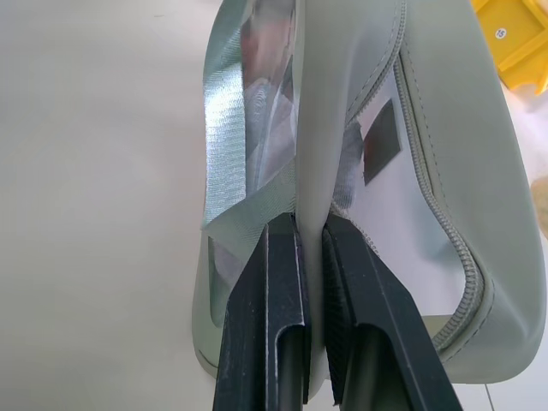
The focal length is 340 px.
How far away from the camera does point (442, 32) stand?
4.30 inches

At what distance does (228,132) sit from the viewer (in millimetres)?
168

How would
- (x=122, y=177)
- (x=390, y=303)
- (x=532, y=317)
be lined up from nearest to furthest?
(x=390, y=303)
(x=532, y=317)
(x=122, y=177)

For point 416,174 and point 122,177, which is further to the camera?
point 122,177

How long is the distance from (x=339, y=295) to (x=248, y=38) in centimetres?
16.1

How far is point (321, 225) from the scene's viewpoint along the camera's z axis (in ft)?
0.259

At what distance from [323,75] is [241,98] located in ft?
0.314

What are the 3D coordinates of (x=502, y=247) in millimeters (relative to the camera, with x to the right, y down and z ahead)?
(65, 12, 94)

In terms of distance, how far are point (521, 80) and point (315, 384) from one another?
538 millimetres

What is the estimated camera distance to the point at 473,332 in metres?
0.082

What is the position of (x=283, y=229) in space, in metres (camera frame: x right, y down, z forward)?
(0.003, 0.005, 0.077)

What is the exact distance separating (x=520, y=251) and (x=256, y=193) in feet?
0.250

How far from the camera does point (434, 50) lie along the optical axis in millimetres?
108

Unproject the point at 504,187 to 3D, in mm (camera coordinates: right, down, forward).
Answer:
(70, -5, 99)

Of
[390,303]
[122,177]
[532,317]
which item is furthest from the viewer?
[122,177]

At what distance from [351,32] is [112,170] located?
0.173 m

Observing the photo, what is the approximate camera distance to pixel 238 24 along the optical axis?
0.188m

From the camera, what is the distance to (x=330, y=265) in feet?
0.233

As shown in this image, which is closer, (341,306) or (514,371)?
(341,306)

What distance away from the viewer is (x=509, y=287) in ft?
0.293

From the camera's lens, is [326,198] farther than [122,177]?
No

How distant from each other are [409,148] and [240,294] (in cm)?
8.0

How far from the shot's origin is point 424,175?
0.104 metres
